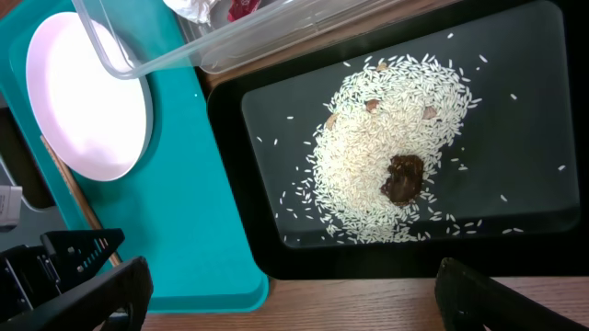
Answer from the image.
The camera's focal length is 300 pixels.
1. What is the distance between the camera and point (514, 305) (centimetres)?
Approximately 6.4 cm.
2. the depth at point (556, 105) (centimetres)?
Approximately 20.5 cm.
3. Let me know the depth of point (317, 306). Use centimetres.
Approximately 32.3 cm.
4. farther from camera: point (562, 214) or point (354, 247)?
Point (354, 247).
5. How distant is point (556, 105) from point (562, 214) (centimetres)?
Approximately 8.3 cm.
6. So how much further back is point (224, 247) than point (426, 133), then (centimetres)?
Approximately 11.3 cm.
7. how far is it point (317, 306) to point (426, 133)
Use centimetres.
Approximately 21.4 cm.
